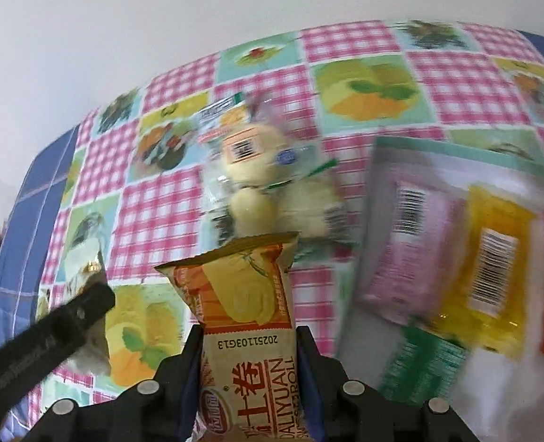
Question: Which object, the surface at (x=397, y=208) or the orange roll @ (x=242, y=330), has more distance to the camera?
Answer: surface at (x=397, y=208)

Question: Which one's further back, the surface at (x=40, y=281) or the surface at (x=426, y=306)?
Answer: surface at (x=40, y=281)

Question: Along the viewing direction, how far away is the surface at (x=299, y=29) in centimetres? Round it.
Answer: 36

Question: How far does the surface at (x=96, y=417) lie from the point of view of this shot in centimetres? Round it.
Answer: 6

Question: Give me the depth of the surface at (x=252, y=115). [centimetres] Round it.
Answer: 28

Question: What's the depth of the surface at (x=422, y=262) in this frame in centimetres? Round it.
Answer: 19

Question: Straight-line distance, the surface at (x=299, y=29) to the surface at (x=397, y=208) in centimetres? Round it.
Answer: 31

